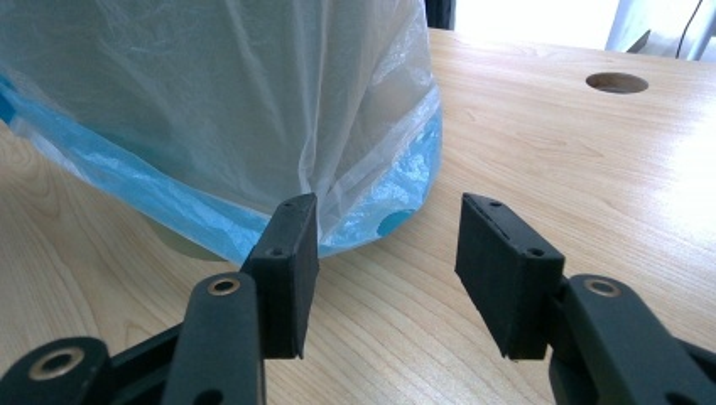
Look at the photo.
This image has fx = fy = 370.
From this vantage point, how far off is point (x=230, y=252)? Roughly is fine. around 7 in
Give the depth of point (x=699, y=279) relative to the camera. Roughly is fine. around 7 in
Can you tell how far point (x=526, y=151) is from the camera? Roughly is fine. around 11 in
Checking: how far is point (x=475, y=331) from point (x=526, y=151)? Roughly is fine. around 6 in
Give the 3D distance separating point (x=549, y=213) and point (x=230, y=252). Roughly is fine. around 7 in
